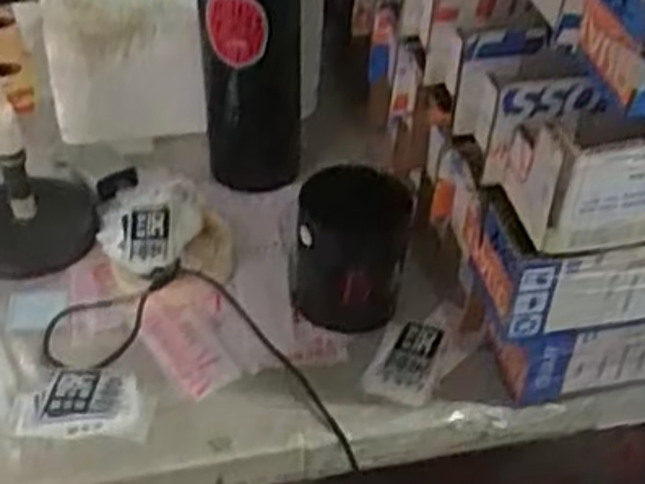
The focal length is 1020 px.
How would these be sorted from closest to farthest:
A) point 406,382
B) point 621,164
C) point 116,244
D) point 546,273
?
point 621,164
point 546,273
point 406,382
point 116,244

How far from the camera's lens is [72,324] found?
29.99 inches

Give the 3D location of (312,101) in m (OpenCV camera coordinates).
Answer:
(-0.010, -0.140, 1.021)

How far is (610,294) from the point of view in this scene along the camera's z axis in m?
0.630

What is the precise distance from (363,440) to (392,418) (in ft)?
0.085

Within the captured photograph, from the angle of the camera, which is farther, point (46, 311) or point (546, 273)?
point (46, 311)

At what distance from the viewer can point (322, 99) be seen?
986 mm

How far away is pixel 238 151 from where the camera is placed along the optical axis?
3.080 feet

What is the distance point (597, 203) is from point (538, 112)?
0.067 meters

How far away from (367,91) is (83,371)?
366 millimetres

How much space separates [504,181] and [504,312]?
0.269 feet

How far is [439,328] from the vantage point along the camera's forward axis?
0.761 metres

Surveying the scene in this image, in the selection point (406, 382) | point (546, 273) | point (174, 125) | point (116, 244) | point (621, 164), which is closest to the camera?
point (621, 164)

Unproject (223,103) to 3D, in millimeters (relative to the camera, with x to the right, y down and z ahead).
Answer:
(-87, -122, 902)

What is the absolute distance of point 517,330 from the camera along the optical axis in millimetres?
640

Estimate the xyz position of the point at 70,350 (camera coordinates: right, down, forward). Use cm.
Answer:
(-18.4, 7.9, 74.8)

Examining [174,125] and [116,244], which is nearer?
[116,244]

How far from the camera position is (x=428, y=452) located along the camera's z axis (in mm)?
716

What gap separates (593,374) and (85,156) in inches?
19.74

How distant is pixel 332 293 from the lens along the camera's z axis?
0.784 m

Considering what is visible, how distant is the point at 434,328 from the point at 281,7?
277 mm

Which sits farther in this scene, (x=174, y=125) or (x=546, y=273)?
(x=174, y=125)

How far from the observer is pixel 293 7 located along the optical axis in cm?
80.4
